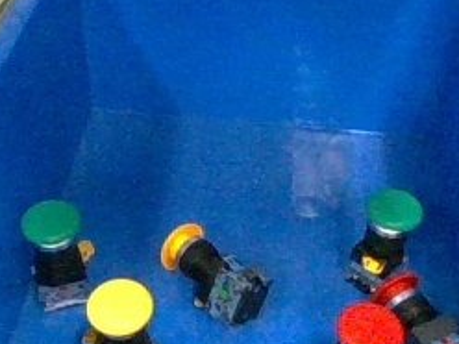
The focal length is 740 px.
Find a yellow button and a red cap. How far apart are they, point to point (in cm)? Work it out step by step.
Yellow button: pixel (121, 307), depth ≈ 43.7 cm
Red cap: pixel (371, 331), depth ≈ 42.1 cm
Gap across the image ≈ 14.4 cm
Depth gap = 43.7 - 42.1 = 1.6 cm
Straight-line distance = sqrt(gap across the image^2 + depth gap^2) = sqrt(14.4^2 + 1.6^2) = 14.5 cm
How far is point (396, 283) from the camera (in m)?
0.507
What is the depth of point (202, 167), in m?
0.660
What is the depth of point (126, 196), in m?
0.629
